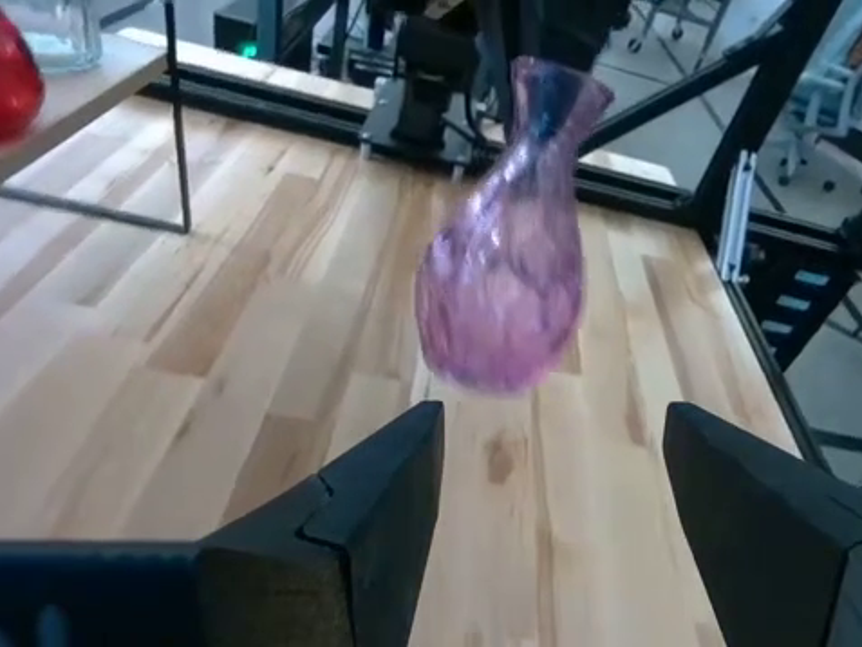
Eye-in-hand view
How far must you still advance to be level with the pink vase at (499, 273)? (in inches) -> 3.7 in
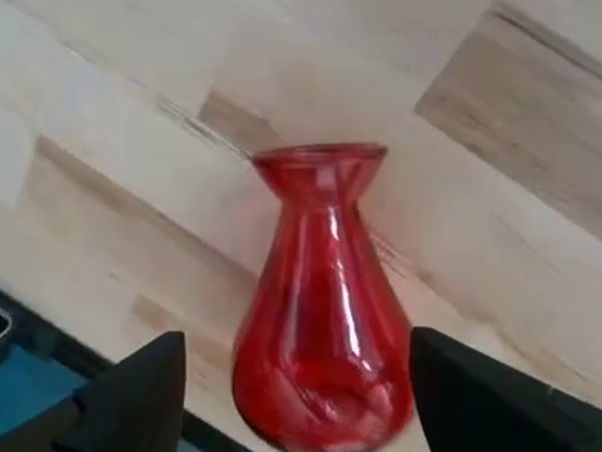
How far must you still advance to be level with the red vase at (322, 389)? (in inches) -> 1.4 in
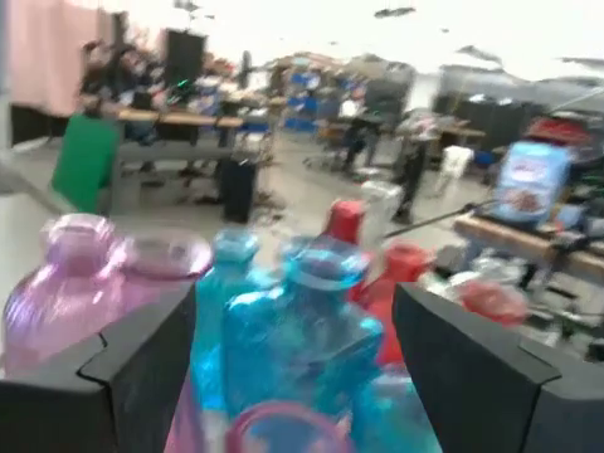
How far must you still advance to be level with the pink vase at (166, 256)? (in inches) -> 1.1 in
